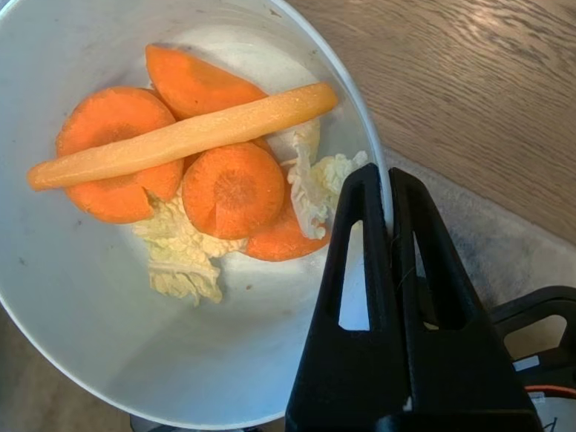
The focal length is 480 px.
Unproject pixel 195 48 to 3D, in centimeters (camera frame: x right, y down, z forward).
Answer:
(-2.8, -5.2, 14.9)

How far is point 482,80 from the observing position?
26.77 inches

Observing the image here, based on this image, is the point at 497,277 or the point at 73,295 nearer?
the point at 73,295

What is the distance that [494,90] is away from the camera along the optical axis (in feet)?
2.225

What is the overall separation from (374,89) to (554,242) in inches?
14.78

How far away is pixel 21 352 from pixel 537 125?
1099mm

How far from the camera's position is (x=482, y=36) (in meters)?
0.663

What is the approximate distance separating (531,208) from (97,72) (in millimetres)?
711

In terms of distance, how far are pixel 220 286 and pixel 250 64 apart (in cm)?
7.5

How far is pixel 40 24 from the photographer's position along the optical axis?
12.7 centimetres

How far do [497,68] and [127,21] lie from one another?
2.170 feet

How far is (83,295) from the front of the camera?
0.157 metres

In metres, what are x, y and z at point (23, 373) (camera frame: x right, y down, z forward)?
(-0.559, 0.336, 1.094)

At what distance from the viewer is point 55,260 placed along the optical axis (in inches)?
6.12

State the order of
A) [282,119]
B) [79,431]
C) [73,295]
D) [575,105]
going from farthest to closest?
[79,431], [575,105], [73,295], [282,119]

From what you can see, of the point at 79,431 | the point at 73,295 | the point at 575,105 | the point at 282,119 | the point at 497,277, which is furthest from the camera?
the point at 79,431

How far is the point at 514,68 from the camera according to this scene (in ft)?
2.170

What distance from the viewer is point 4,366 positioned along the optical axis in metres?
1.104

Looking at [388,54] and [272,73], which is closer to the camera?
[272,73]

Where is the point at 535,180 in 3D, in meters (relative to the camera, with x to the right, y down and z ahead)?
(0.384, -0.055, 0.695)

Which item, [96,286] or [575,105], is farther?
[575,105]

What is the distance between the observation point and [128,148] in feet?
0.448

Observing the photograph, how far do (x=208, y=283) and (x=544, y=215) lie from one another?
68.9 centimetres
